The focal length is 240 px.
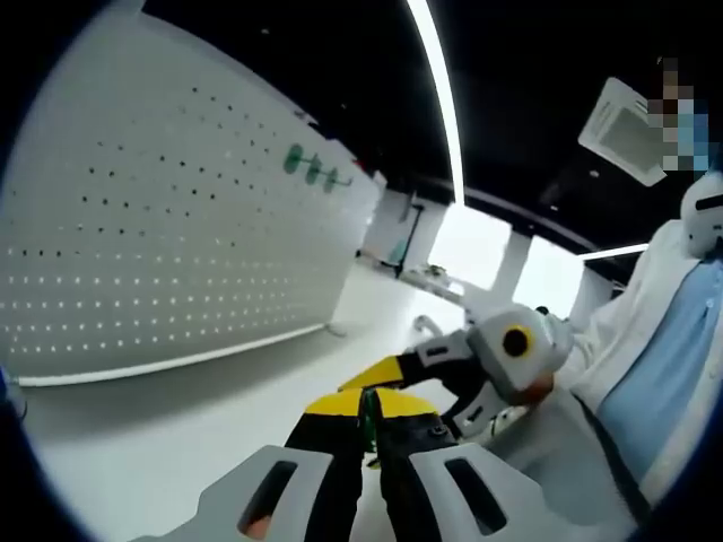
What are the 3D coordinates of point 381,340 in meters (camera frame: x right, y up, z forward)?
(0.045, -0.174, 0.634)

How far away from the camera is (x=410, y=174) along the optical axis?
15.803ft

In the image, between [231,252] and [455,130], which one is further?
[455,130]

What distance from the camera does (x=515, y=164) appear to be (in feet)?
9.326

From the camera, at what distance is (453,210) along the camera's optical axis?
4944 millimetres

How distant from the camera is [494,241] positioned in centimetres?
462.1

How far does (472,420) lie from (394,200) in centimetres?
532.0

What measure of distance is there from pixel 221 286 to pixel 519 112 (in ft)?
9.967

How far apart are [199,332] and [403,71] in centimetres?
287.6

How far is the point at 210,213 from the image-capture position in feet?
0.758

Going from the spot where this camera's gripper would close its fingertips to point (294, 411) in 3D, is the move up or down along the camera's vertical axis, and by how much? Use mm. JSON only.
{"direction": "down", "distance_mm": 130}

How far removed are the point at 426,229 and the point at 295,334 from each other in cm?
490.5

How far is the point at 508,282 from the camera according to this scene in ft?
14.786

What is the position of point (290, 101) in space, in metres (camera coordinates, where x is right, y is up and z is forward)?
(-1.008, 2.391, 2.531)

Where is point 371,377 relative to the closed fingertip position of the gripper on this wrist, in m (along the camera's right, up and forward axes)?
(0.007, -0.019, 0.029)

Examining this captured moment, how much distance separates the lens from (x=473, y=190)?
4.303 metres

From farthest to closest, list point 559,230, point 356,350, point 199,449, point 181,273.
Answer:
point 559,230 → point 356,350 → point 181,273 → point 199,449

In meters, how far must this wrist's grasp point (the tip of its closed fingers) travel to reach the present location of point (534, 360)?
0.136

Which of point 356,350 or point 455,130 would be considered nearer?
point 356,350

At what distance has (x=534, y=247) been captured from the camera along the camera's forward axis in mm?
4292

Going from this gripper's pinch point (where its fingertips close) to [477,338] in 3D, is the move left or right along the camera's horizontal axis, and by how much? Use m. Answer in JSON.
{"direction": "right", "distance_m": 0.102}

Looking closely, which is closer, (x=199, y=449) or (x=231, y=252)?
(x=199, y=449)

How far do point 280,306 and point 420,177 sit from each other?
5.004m

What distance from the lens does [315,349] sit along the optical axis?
1.514 feet

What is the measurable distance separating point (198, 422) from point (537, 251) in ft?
18.840

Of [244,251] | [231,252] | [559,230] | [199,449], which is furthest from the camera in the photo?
[559,230]

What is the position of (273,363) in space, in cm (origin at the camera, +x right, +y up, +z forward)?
(-15.0, -14.4, 36.0)
